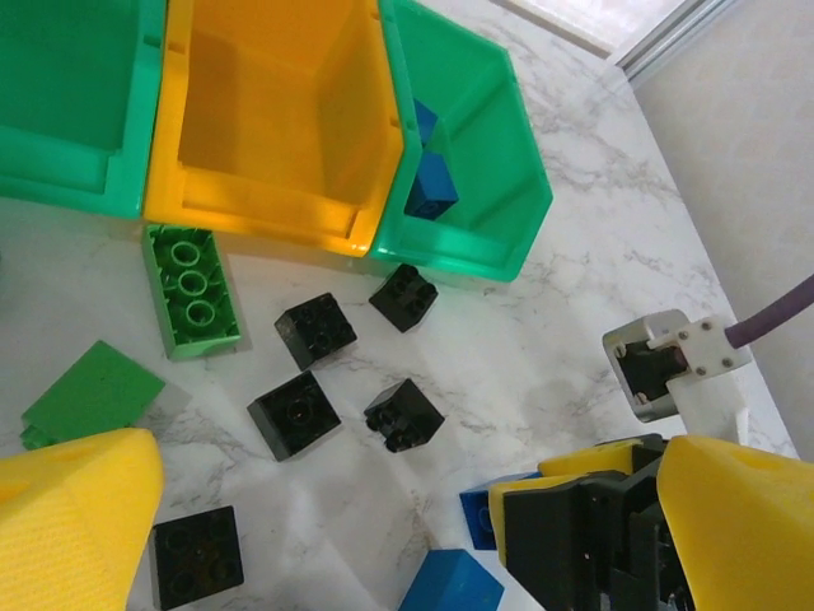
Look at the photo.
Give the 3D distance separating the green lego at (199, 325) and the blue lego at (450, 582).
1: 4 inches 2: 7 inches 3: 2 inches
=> 2
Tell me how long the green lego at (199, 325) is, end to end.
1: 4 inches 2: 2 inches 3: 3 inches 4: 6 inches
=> 3
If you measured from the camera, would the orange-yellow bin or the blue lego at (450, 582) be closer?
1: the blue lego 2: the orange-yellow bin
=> 1
